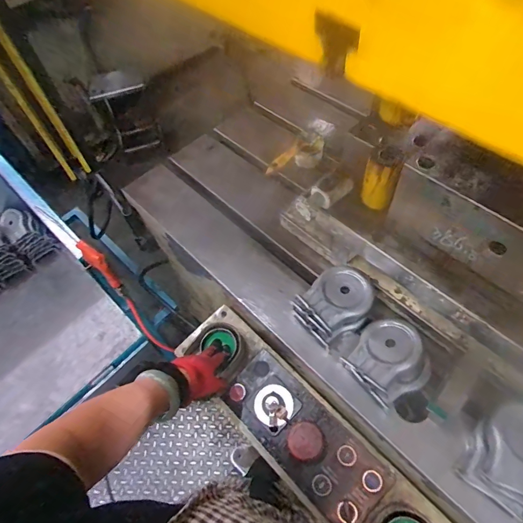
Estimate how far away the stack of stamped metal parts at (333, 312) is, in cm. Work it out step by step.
Endpoints: (307, 331), (367, 279)
Real span: about 14.3 cm
Apparent span = sqrt((367 - 307)^2 + (331 - 279)^2) = 79 px
Focal length: about 380 px
Distance from the camera = focal length * real span / apparent span = 380 * 14.3 / 79 = 68.8 cm
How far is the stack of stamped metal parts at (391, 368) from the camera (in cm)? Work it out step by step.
Endpoints: (363, 328), (422, 387)
Real span: about 13.8 cm
Apparent span = sqrt((422 - 363)^2 + (387 - 328)^2) = 83 px
Distance from the camera = focal length * real span / apparent span = 380 * 13.8 / 83 = 63.2 cm
